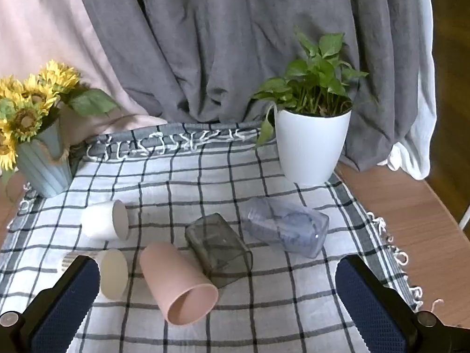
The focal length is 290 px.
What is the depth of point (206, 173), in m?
0.588
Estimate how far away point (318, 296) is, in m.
0.353
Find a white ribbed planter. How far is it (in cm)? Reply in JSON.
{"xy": [310, 143], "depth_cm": 46.3}
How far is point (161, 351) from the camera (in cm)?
31.1
